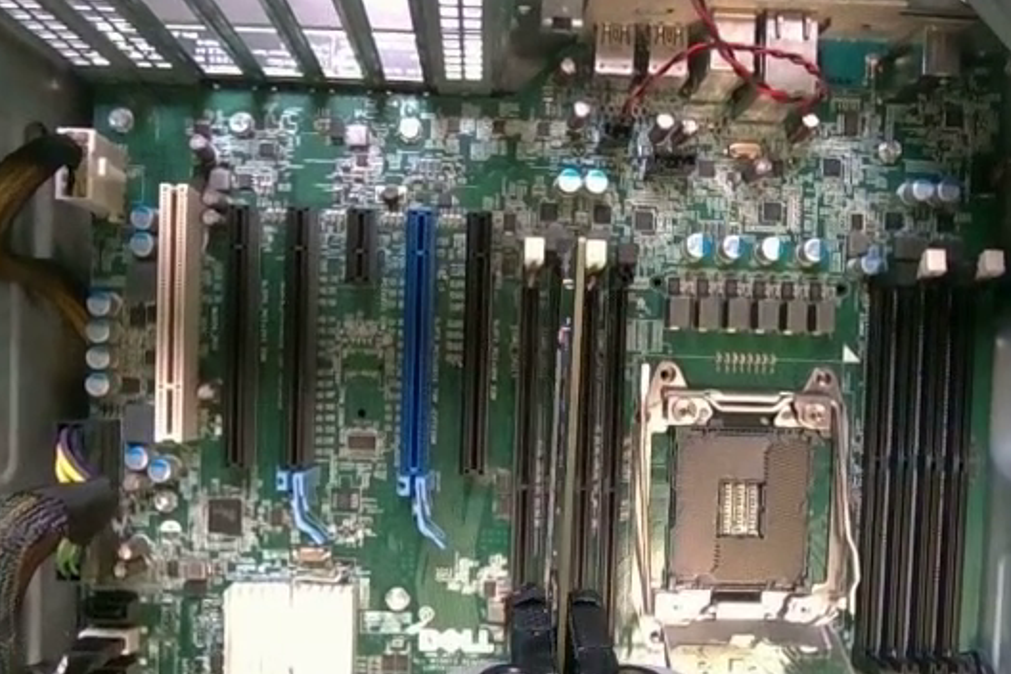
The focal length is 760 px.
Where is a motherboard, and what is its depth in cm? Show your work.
Location: (433, 355)
Edges: (88, 369), (986, 393)
Span in pixels = sqrt((986 - 88)^2 + (393 - 369)^2) = 898 px
True span: about 31.6 cm
Distance from the camera = focal length * true span / span in pixels = 760 * 31.6 / 898 = 26.7 cm
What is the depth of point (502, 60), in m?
0.237
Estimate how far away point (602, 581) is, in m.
0.266
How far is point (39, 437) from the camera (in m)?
0.244
